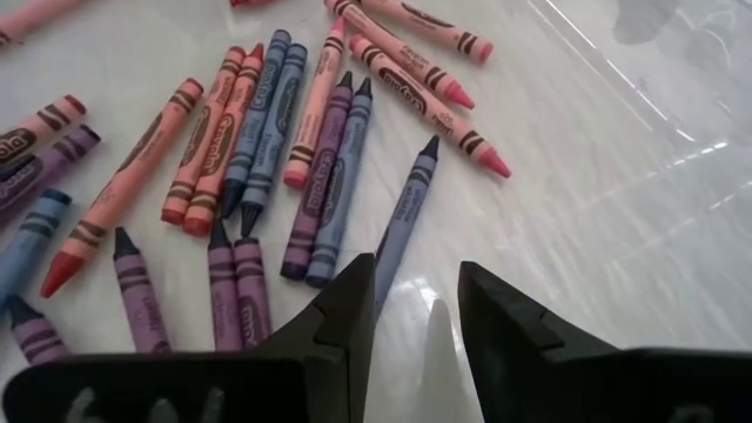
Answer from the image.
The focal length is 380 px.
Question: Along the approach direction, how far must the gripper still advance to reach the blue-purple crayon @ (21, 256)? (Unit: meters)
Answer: That'd be 0.014 m.

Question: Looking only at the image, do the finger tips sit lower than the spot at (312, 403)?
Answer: No.

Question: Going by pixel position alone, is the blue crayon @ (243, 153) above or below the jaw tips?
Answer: In the photo, the blue crayon @ (243, 153) is above the jaw tips.

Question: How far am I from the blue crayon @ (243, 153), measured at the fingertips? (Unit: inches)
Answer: 3.1 in in a straight line.

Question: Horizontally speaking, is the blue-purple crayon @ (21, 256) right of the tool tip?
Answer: no

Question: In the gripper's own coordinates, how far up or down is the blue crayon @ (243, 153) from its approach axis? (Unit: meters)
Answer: It's 0.027 m up.

